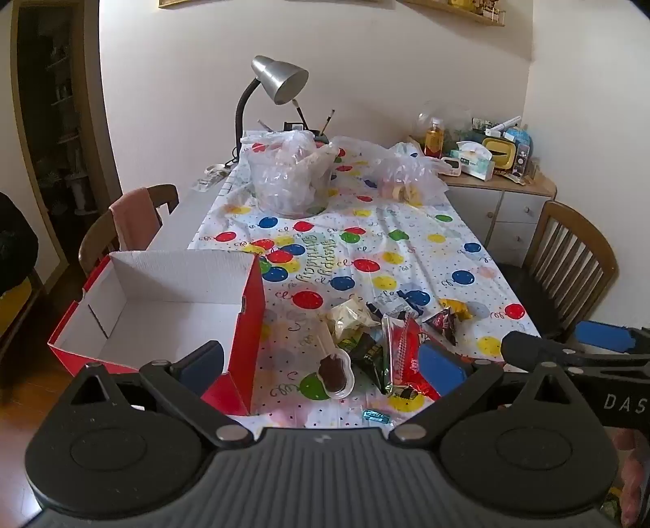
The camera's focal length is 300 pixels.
Q1. Would you say the balloon tablecloth at (406, 228) or the cream packet at (349, 317) is farther from the camera? Return JSON.
A1. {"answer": "balloon tablecloth"}

Q2. What's the depth of the spot at pixel (64, 229) in this frame, in millimetres? Return JSON.
A2. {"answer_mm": 2183}

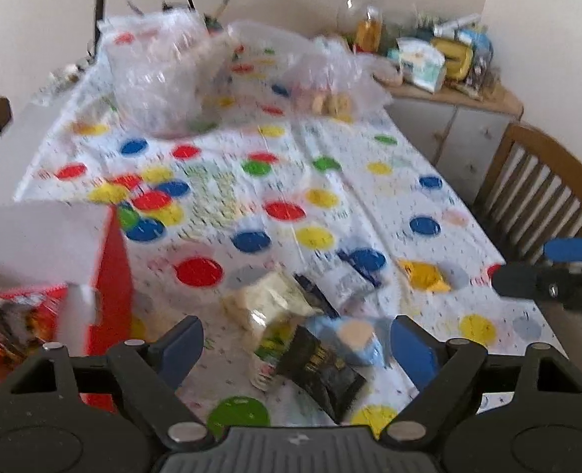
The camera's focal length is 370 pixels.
Q3. Would you say the loose snack packets at (301, 340) or the red box at (109, 275) is farther from the camera? Return JSON.
A3. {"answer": "loose snack packets"}

Q4. What's the depth of the desk at (401, 160) in this frame, in millimetres? Return JSON.
A4. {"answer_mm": 640}

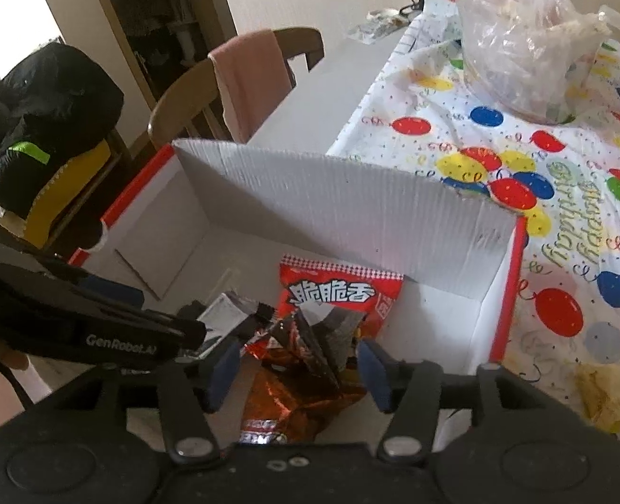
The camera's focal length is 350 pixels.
Q5. Would you say the dark brown wrapper at (322, 344) or the spot at pixel (467, 320) is farther from the camera? Return JSON.
A5. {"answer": "spot at pixel (467, 320)"}

Q6. What's the depth of the spot at pixel (129, 5) in this frame, in millimetres? Return JSON.
A6. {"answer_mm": 2076}

